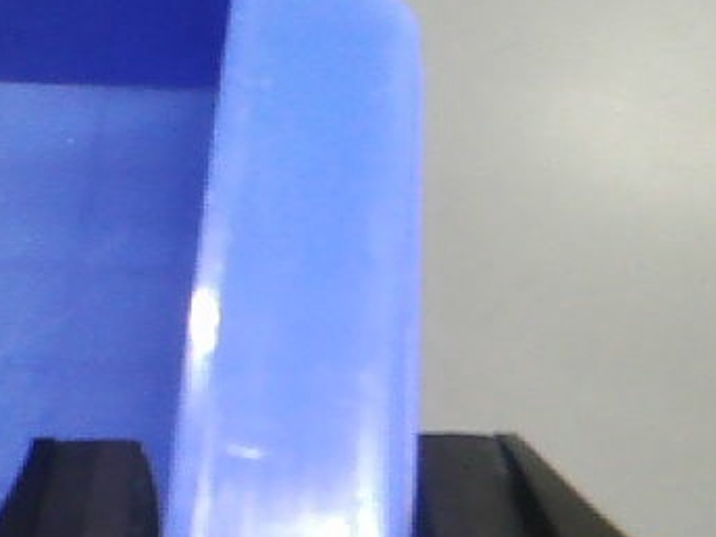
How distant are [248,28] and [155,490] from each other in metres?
0.051

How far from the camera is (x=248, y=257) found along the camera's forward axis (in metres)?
0.108

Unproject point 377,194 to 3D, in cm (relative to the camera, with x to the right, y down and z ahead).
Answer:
(0.2, -0.8, 11.3)

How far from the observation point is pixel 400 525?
97mm

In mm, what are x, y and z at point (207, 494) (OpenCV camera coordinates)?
(-14, 21, 94)

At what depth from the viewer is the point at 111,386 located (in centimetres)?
27.4

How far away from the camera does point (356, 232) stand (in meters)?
0.110

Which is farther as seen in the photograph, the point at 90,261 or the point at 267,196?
the point at 90,261

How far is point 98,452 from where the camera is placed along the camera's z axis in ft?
0.342

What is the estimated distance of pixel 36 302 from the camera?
28.0 centimetres

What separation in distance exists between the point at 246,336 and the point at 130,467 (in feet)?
0.058

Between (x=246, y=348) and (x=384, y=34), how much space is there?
0.133ft

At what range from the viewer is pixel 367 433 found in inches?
3.91

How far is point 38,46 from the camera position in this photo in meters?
0.282

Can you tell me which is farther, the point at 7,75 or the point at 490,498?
the point at 7,75

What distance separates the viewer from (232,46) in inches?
4.55

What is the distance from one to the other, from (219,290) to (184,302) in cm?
18.3

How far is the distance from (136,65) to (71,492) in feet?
0.697

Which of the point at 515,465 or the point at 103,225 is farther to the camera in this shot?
the point at 103,225

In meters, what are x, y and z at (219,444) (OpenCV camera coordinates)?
(-0.013, 0.017, 0.097)
